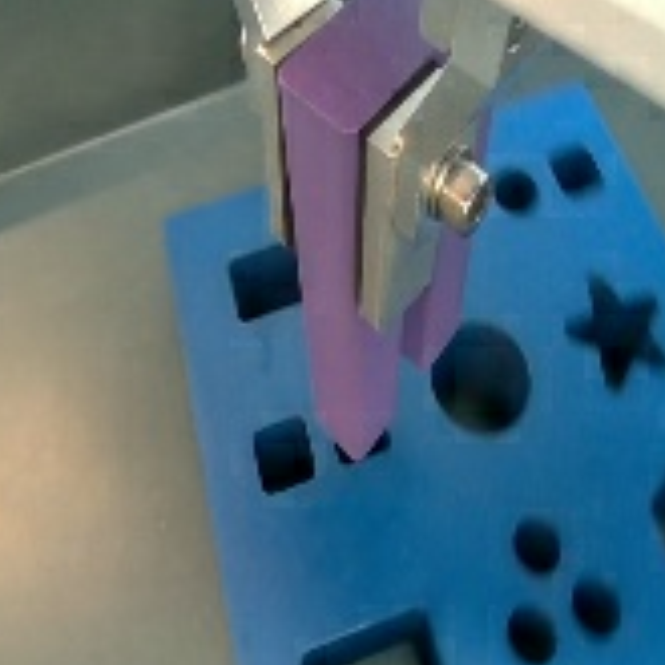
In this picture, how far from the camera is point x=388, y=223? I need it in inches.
roughly 4.9 inches

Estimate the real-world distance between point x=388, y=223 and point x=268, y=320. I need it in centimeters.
roughly 17.1 centimeters

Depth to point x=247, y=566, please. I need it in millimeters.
roughly 244 millimeters

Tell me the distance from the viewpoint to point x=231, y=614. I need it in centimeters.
roughly 23.7 centimeters

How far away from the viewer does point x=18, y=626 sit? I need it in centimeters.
roughly 28.3 centimeters

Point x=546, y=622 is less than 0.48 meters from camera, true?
yes

